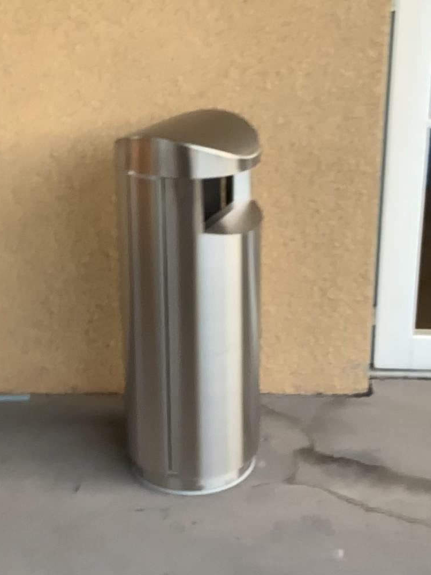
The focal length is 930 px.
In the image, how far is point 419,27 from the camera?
2897 millimetres

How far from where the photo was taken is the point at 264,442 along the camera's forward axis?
2957 millimetres

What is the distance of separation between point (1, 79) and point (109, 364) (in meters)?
1.02

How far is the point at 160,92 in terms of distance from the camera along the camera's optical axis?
2.85 metres

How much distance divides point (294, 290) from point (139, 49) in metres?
0.93

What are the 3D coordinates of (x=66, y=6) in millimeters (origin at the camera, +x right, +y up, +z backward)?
(-451, 849, -2758)

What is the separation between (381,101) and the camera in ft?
9.66

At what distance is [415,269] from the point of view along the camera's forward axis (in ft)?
13.1

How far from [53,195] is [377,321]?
1209 mm

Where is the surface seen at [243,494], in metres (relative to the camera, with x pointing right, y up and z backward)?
(0.08, -0.59, -2.69)

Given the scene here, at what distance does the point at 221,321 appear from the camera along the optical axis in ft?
8.35

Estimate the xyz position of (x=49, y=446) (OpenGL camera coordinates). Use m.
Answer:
(-0.52, -0.49, -2.96)

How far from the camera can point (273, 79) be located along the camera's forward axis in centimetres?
281

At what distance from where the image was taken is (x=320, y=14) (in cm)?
273

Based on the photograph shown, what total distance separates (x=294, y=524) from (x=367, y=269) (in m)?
0.98

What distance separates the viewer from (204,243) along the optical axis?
2415mm
